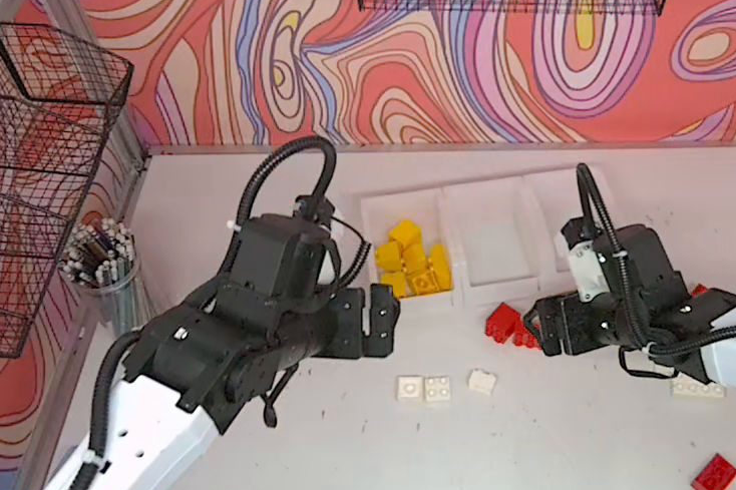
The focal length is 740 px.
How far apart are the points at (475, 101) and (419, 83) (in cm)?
9.9
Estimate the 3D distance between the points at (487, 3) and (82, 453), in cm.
85.4
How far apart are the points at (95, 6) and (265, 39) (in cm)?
23.8
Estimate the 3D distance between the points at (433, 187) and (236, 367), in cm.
62.9
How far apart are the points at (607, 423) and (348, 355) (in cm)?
40.9
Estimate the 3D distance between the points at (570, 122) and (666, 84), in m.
0.170
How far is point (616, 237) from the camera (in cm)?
70.8
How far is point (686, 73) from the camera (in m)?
1.194
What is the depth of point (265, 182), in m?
0.553
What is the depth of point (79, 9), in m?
1.060
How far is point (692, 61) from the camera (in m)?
1.172
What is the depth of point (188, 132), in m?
1.264
